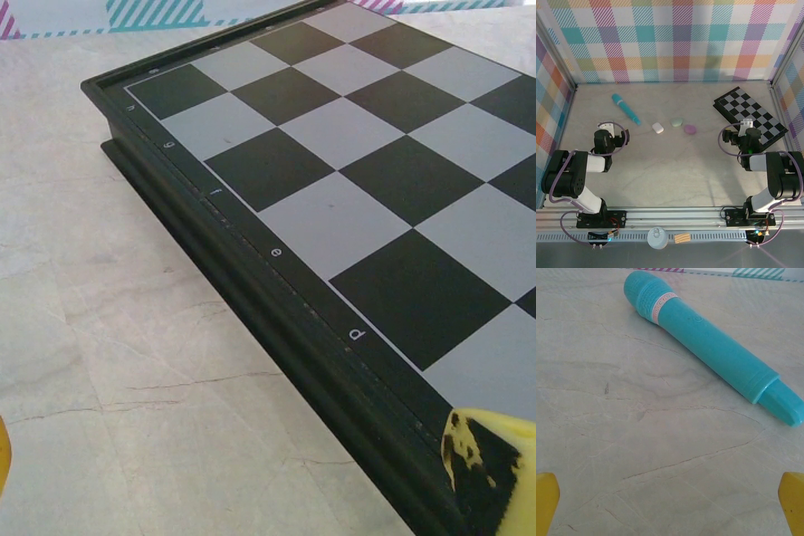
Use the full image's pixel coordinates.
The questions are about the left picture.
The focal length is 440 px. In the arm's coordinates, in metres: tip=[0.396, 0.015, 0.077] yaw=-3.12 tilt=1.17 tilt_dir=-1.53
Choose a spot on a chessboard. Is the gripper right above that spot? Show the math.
Chessboard: at (335, 213)
Spot straight below the gripper: (235, 507)
Error right in the image ≈ 0.042 m
Error up in the image ≈ 0.088 m
Image right, in the arm's axes = (cos(yaw), sin(yaw)) = (cos(-3.12), sin(-3.12)) = (-1.000, -0.022)
Image up, in the arm's axes = (-sin(yaw), cos(yaw)) = (0.022, -1.000)
Move = error right × image right + error up × image up = 0.042 × (-1.000, -0.022) + 0.088 × (0.022, -1.000) = (-0.040, -0.089) m
New position = tip + move = (0.396, 0.015) + (-0.040, -0.089) = (0.356, -0.074) m
Length of the move = √((-0.040)² + (-0.089)²) = 0.098 m
Lined up (within 0.02 m)? 0.098 ≥ 0.02, so no
